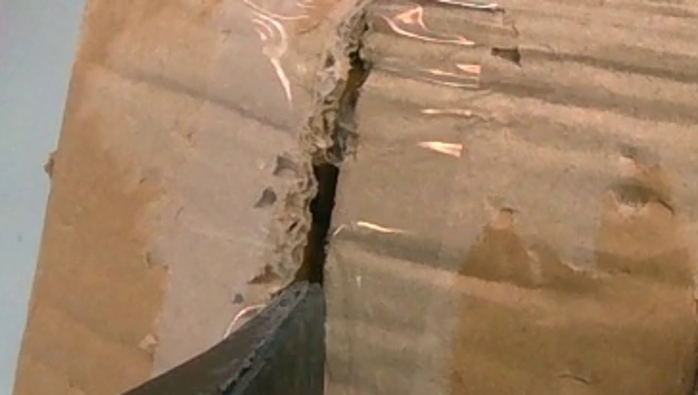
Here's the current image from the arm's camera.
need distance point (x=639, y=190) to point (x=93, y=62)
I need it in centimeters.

10.7

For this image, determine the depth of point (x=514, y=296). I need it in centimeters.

12.7

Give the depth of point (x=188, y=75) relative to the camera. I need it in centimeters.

15.6

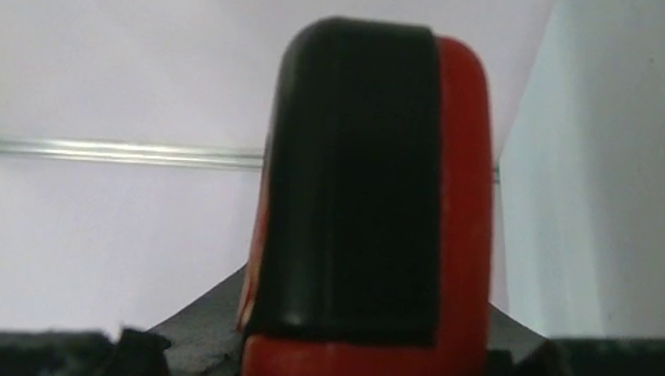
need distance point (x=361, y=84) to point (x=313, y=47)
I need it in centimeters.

0.8

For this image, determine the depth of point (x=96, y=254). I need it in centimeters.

101.4

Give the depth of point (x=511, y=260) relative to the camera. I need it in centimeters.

88.4

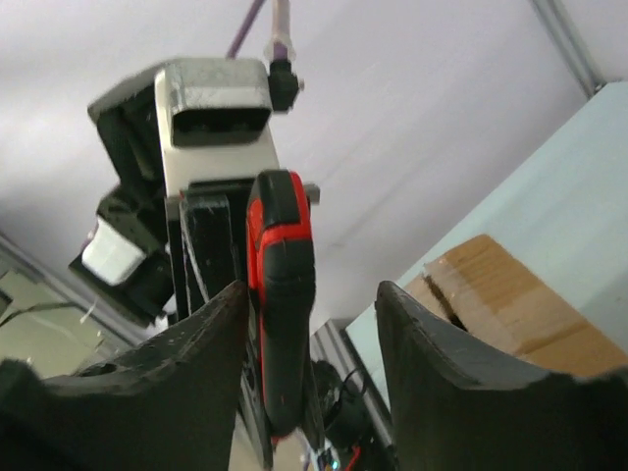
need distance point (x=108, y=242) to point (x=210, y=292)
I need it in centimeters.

27.6

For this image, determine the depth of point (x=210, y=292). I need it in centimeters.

19.6

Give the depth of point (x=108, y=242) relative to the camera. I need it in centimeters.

42.2

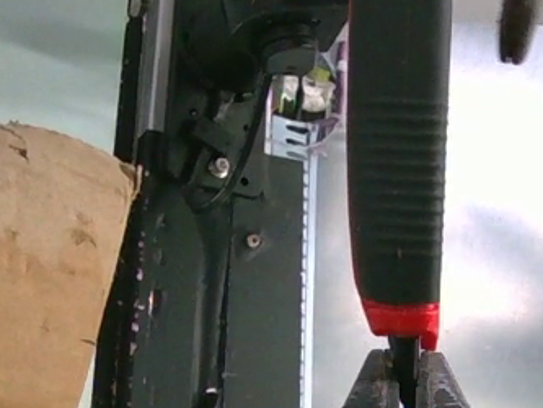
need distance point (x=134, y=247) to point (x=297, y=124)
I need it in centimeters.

16.2

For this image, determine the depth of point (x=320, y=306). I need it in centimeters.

52.3

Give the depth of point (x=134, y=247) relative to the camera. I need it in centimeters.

47.2

